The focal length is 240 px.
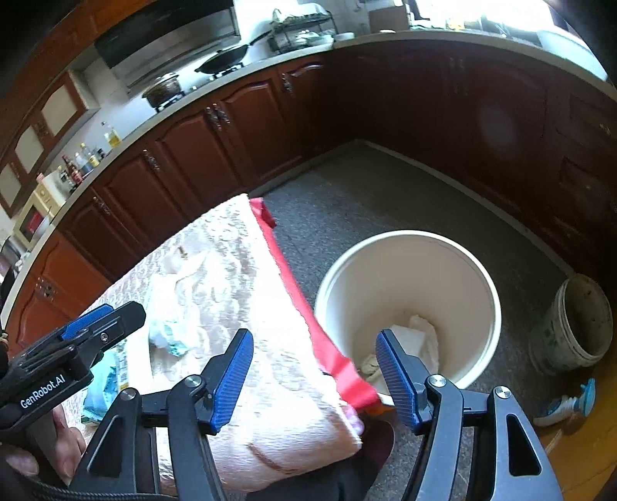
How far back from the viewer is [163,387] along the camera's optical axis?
0.236 meters

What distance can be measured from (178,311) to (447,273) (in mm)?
442

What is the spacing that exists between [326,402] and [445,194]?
1.205m

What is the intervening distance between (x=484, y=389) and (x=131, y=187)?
178.7 cm

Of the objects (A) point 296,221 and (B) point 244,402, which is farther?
(A) point 296,221

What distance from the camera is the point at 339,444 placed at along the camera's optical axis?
138mm

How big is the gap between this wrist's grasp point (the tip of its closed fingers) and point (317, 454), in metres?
0.092

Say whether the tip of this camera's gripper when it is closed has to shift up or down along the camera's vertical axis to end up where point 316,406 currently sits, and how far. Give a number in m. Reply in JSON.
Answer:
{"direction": "down", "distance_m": 0.055}

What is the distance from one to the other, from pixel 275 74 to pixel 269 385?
4.731ft

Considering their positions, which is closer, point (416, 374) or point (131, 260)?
point (416, 374)

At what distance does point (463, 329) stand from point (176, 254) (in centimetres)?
55.3

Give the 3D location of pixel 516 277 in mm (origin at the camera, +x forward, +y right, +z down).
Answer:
(672, 799, 12)

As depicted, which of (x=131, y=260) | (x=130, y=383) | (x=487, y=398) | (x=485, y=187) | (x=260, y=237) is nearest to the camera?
(x=487, y=398)

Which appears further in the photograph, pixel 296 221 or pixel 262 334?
pixel 296 221

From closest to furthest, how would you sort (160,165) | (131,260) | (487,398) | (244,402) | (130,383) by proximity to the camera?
(487,398)
(244,402)
(130,383)
(160,165)
(131,260)

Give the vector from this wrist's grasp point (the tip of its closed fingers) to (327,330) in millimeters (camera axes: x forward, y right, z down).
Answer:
(204, 24, 44)

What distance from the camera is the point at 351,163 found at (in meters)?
1.414

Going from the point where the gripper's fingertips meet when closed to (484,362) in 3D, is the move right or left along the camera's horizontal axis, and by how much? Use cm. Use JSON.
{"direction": "right", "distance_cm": 22.3}

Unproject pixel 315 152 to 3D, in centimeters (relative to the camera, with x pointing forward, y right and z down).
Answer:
(143.4, 3.3, -80.1)

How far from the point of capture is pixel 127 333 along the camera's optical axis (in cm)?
12.4

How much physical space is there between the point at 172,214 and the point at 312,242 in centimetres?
87.0

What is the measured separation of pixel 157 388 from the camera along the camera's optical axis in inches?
9.29

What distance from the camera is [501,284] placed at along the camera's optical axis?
2.258 feet

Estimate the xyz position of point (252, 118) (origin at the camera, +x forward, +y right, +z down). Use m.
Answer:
(1.095, -0.326, -0.869)

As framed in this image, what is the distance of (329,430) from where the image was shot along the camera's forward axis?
0.136 m

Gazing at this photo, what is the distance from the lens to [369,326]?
515mm

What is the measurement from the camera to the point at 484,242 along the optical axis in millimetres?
806
